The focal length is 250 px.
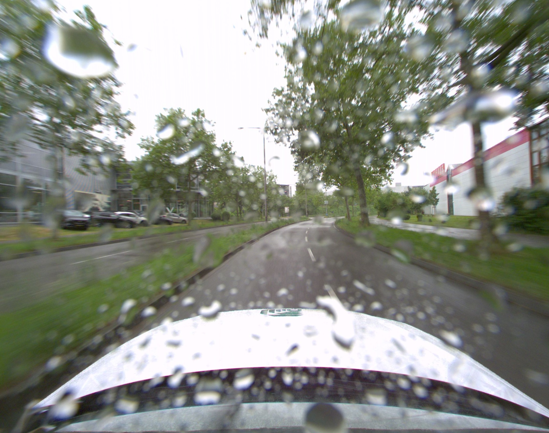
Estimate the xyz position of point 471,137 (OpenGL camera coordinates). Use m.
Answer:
(5.79, 2.30, -7.35)

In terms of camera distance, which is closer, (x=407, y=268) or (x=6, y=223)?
(x=407, y=268)

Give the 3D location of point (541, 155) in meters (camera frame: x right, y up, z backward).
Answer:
(24.60, 5.51, -22.91)

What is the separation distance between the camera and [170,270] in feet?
17.6

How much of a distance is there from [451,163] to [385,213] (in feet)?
61.0

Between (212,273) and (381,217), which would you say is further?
(381,217)

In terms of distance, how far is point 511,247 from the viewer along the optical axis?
698cm

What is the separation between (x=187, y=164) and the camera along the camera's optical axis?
2717 centimetres

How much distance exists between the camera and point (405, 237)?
12.3 meters

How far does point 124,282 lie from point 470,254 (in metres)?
8.68

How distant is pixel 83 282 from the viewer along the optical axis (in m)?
4.74

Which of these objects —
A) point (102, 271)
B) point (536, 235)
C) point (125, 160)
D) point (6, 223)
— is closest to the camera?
point (102, 271)

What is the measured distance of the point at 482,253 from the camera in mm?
7226

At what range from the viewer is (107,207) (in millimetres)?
38443

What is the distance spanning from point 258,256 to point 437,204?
43.1 m

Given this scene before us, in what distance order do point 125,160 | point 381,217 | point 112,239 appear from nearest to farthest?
point 112,239 < point 125,160 < point 381,217

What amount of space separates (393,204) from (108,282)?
38.6 m

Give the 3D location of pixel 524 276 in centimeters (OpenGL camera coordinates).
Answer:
(494, -117, -495)

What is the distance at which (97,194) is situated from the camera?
1416 inches

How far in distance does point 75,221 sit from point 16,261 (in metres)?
14.9

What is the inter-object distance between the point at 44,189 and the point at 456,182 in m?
62.4

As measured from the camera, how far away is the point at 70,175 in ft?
101

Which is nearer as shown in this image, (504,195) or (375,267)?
(375,267)
